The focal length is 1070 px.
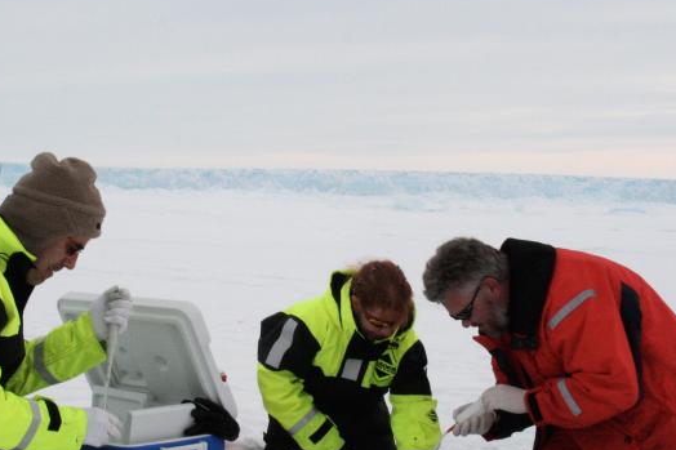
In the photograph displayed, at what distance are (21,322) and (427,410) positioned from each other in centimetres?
150

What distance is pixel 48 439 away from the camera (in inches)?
108

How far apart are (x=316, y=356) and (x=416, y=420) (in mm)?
430

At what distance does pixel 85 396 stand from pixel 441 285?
2.73 meters

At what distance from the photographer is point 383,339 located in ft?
12.1

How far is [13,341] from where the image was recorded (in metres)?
2.79

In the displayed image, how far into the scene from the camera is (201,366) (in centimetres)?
342

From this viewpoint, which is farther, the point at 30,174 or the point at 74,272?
the point at 74,272

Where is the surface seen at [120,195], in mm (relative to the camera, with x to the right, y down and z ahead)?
(-4863, -665, 23839)

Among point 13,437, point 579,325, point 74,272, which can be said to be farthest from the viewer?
point 74,272

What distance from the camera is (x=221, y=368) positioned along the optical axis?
665 cm

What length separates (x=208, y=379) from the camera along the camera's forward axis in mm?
3427

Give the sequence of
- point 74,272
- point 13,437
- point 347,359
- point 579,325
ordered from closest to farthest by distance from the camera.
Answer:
point 13,437 < point 579,325 < point 347,359 < point 74,272

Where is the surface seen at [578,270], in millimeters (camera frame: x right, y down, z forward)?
(739, 140, 3323)

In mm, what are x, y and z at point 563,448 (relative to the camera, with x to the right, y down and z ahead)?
(793, 787, 3784)

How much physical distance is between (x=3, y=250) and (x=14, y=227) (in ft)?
0.29

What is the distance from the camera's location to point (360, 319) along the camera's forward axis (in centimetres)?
365

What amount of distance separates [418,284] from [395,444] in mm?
9076

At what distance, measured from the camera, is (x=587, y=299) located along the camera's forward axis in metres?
3.27

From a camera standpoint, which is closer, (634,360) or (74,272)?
(634,360)

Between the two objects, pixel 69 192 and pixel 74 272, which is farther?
pixel 74 272

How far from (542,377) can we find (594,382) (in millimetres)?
274

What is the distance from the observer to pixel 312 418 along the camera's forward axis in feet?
12.8
